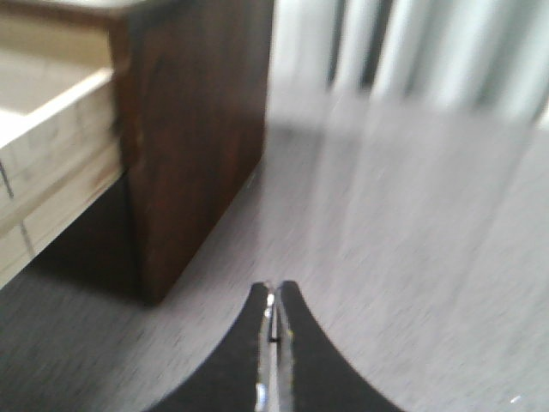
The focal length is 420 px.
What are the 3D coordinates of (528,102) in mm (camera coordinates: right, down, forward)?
(393, -148, 664)

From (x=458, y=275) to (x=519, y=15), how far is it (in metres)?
0.457

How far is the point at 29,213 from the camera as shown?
0.634 feet

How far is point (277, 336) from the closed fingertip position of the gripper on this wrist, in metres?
0.019

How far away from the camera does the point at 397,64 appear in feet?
2.225

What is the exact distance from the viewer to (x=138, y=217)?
0.274 metres

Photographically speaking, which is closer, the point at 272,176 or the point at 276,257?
the point at 276,257

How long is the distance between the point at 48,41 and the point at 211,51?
0.102 metres

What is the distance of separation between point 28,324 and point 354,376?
306mm

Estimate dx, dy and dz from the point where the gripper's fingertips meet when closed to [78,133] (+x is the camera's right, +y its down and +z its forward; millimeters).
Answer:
(-100, -63, 93)

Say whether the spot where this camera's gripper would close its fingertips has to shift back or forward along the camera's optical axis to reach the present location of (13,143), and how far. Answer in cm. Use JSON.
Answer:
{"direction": "forward", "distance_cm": 5.7}

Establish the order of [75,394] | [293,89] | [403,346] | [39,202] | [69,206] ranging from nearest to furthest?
[39,202] → [69,206] → [75,394] → [403,346] → [293,89]

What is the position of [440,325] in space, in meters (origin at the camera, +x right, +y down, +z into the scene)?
(0.125, 0.099, 0.326)

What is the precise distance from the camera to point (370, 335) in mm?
315

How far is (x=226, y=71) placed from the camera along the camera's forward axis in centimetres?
33.7

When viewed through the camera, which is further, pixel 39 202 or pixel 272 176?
pixel 272 176

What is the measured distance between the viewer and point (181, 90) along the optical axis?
273mm

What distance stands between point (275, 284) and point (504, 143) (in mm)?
435

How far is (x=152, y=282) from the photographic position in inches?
12.04

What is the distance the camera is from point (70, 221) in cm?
22.4

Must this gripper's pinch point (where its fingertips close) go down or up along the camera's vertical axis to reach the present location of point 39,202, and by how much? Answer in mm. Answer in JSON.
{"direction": "up", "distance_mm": 29}

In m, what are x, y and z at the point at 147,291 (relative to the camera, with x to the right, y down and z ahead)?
(-0.097, 0.070, 0.312)

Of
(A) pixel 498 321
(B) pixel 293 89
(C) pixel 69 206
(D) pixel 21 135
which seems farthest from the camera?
(B) pixel 293 89

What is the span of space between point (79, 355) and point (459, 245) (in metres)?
0.338

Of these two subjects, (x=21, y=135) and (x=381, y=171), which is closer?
(x=21, y=135)

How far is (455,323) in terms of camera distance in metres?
0.329

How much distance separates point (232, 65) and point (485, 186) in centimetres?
33.9
